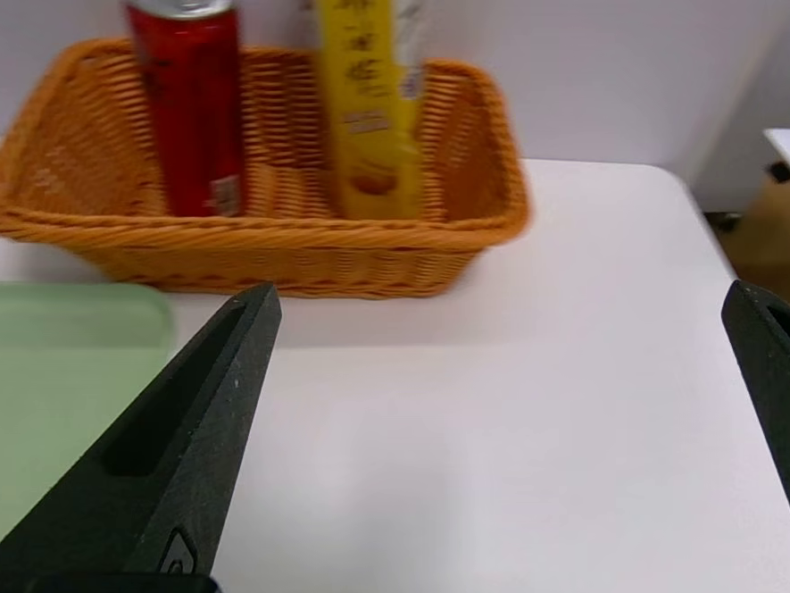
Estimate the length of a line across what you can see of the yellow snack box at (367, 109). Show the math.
Real size: about 5.9 cm
Edges: (327, 109), (419, 109)
Size in pixels = 419 - 327 = 92 px
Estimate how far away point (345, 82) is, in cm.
34.5
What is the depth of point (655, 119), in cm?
53.0
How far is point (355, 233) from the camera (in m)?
0.32
